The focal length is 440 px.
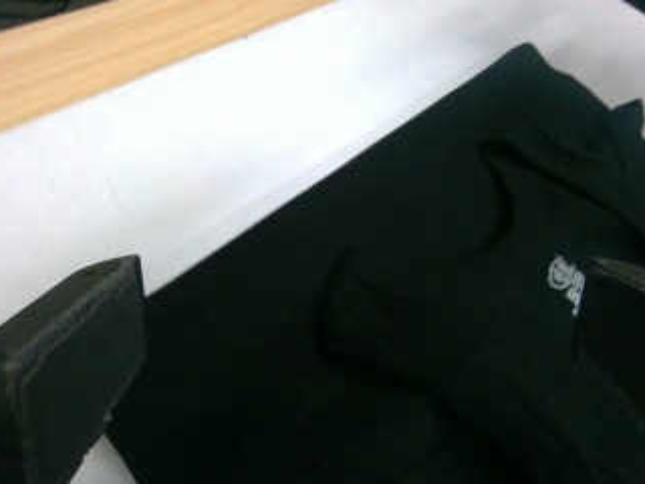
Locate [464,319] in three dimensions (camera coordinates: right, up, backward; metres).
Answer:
(0.066, -0.036, -0.203)

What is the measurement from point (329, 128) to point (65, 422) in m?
0.217

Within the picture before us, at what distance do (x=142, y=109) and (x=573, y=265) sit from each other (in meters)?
0.245

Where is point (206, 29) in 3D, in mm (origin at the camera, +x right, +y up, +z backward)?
(-83, 152, -311)

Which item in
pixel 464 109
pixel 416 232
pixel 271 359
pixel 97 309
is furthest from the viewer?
pixel 464 109

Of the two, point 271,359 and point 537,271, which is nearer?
point 271,359

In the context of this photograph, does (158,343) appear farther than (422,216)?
No

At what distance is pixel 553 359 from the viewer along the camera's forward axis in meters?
0.203

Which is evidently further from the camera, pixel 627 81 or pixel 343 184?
pixel 627 81

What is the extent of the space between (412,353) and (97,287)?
143mm

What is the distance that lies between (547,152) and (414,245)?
0.422 feet

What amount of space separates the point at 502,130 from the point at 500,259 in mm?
102

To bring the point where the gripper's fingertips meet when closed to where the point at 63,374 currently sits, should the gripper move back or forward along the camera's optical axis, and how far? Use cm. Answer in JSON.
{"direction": "back", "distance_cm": 5.1}

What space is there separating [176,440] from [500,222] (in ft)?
0.628

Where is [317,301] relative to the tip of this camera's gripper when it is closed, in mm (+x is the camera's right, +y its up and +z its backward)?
(-11, -18, -77)

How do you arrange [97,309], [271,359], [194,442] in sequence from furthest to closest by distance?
[271,359]
[194,442]
[97,309]

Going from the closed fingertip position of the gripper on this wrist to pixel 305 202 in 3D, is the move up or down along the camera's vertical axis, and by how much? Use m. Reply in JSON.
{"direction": "up", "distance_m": 0.027}

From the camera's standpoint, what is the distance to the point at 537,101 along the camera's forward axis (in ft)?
1.003

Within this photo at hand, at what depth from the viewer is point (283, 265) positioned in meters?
0.196

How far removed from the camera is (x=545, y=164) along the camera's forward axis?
0.273m

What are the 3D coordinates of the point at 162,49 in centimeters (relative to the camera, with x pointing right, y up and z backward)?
(-10.7, 12.9, -29.0)

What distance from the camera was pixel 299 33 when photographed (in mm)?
296

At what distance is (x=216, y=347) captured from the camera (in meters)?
0.172

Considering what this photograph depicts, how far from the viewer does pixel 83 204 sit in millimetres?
193

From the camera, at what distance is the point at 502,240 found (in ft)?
0.769

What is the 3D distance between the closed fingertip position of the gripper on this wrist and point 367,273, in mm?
91

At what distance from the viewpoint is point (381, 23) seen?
12.86 inches
